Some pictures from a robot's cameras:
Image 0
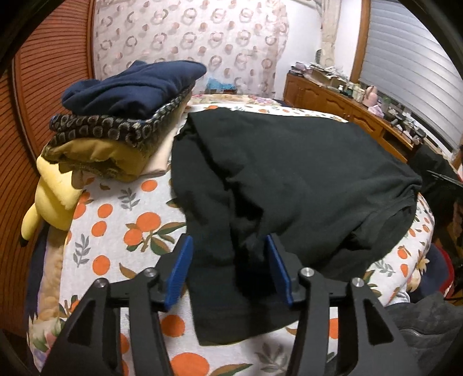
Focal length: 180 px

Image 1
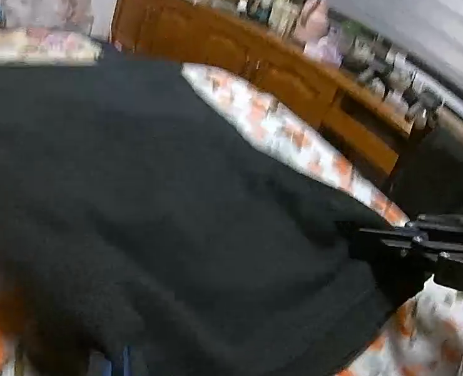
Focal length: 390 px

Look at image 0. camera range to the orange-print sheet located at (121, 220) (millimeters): 158
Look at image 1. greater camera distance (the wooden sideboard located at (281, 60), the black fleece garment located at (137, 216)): wooden sideboard
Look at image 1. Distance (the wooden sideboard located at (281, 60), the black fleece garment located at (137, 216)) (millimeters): 1400
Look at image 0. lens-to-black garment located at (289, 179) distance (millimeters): 186
